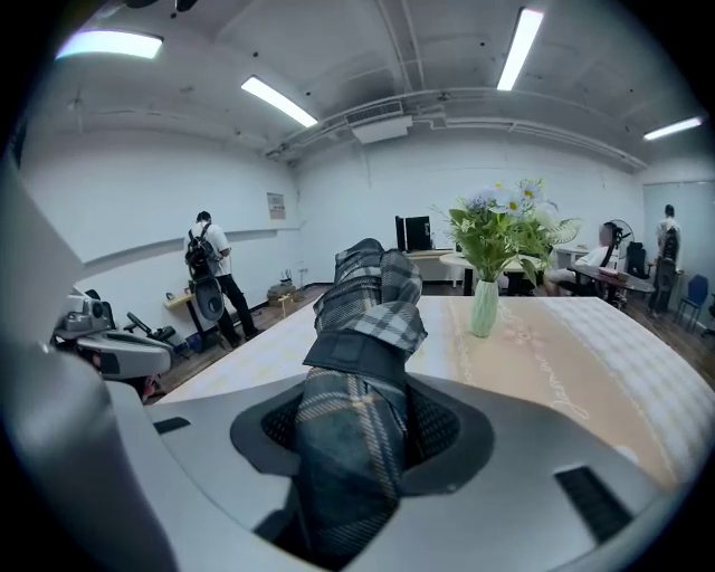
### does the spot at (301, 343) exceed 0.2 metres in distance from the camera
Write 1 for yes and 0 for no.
1

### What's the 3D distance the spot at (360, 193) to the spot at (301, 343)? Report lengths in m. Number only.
3.80

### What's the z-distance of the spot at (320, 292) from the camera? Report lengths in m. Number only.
4.00

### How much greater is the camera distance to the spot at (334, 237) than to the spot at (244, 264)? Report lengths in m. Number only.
1.02

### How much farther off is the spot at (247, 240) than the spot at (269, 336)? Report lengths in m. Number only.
2.53

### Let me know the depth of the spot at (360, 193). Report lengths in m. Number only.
3.48

